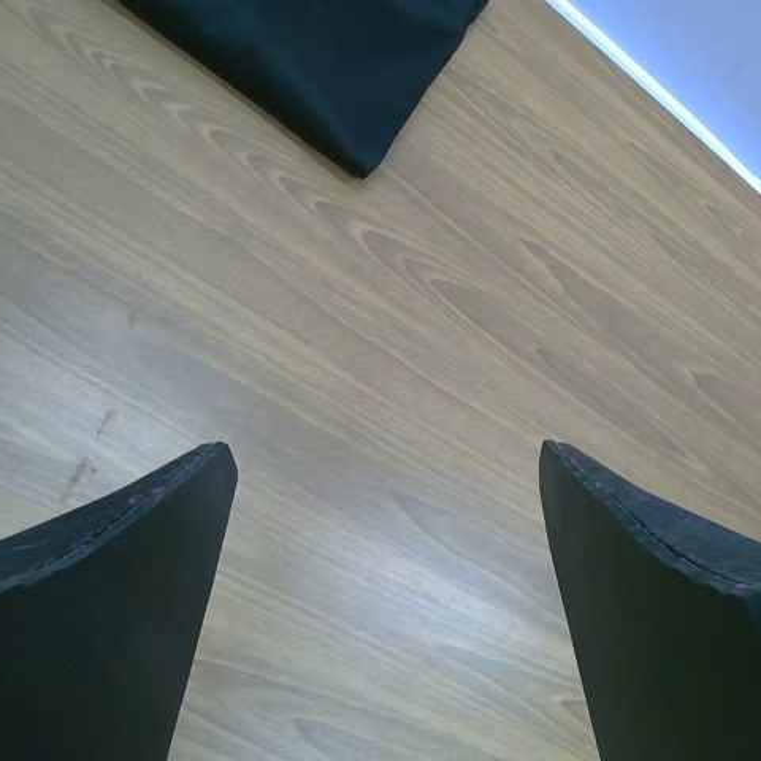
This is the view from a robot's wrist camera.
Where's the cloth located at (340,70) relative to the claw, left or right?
left
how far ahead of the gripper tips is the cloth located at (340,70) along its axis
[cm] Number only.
33.2
